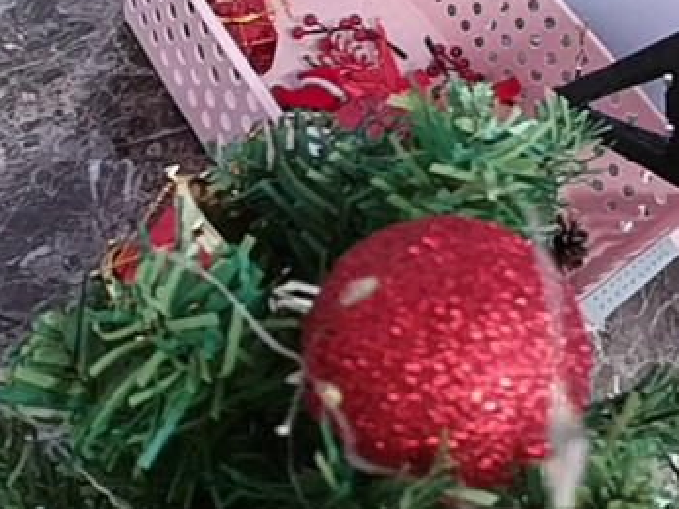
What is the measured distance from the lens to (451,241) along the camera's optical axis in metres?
0.099

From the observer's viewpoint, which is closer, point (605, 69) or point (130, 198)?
point (605, 69)

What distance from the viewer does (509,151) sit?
0.438 feet

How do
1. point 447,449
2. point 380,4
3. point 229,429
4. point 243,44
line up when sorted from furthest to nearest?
point 380,4 > point 243,44 > point 229,429 > point 447,449

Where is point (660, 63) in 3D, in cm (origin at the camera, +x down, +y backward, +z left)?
(-7.8, -23.7, -12.4)

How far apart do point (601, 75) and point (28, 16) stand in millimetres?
302

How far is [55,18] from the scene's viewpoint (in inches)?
13.52

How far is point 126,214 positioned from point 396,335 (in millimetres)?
236

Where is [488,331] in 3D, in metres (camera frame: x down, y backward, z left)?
(0.011, -0.090, -0.020)

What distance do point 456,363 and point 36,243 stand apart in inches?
9.62

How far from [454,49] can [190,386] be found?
36.0 cm

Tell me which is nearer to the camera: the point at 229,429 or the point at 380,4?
the point at 229,429

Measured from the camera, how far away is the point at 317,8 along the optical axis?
15.91 inches

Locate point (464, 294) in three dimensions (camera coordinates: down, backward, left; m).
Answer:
(0.006, -0.092, -0.017)

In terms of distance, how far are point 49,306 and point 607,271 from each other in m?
0.241

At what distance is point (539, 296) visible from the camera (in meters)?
0.095

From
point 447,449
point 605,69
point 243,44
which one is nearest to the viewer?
point 447,449

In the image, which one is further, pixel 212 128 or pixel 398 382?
pixel 212 128

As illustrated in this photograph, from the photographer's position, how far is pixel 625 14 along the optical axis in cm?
53.6

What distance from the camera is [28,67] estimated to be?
0.322 metres

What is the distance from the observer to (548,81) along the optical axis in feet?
1.242

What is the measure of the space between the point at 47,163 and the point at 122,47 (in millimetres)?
86

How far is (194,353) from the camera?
0.111 m
